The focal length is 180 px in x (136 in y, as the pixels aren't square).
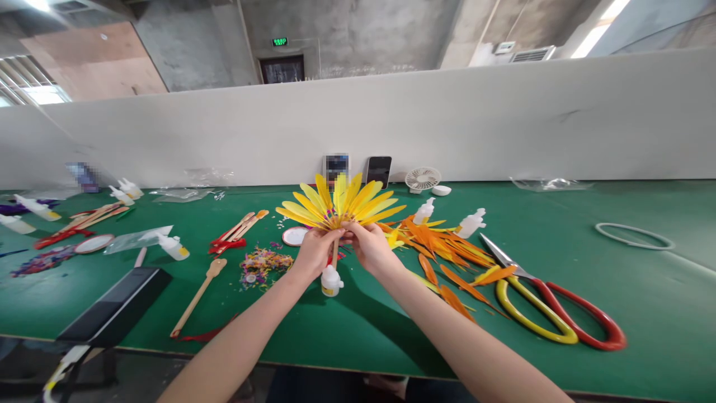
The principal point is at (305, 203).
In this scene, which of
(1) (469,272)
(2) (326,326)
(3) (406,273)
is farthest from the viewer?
(1) (469,272)

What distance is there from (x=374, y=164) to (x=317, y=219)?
1.445ft

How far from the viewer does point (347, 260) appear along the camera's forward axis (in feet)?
1.20

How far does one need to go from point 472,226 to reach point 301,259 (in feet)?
1.26

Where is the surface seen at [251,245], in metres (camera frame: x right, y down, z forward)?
(-0.128, 0.132, 0.427)

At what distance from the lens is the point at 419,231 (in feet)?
1.35

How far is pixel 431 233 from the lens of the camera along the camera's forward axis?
0.40 metres

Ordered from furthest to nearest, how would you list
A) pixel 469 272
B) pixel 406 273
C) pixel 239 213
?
pixel 239 213 → pixel 469 272 → pixel 406 273

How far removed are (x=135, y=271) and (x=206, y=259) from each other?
115mm

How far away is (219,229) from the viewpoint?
49.8cm

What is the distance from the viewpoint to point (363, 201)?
0.28 meters

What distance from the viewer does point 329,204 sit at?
281 mm

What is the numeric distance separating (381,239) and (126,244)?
1.975 ft

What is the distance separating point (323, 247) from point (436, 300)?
15.4cm

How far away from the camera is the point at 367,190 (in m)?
0.27

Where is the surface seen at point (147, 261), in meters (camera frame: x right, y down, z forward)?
(-0.364, 0.176, 0.416)

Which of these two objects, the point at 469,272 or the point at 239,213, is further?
the point at 239,213

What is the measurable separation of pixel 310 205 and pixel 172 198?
2.190ft

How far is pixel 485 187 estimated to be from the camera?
615mm

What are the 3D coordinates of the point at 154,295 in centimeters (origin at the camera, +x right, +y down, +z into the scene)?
(-26.9, 21.7, 32.2)

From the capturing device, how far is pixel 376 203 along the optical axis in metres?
0.28

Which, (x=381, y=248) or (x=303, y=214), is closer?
(x=381, y=248)
